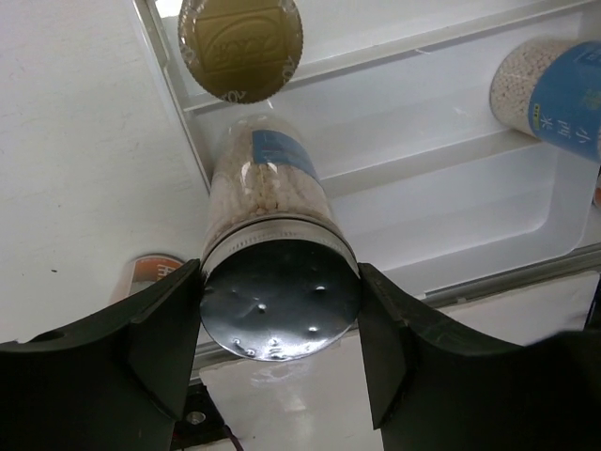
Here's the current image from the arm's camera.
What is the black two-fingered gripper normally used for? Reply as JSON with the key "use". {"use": "grasping and holding objects"}
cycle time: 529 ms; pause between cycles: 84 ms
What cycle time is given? 529 ms
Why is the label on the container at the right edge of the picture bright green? The label on that container is blue, not green.
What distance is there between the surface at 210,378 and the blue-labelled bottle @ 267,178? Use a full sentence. The real-world distance between the surface at 210,378 and the blue-labelled bottle @ 267,178 is approximately 27.9 centimetres.
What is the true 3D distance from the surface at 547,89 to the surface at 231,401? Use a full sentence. The actual distance between the surface at 547,89 and the surface at 231,401 is close to 38.1 centimetres.
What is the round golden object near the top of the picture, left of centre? It is a gold-coloured lid with a ridged edge.
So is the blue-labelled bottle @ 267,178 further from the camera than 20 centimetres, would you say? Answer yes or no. no
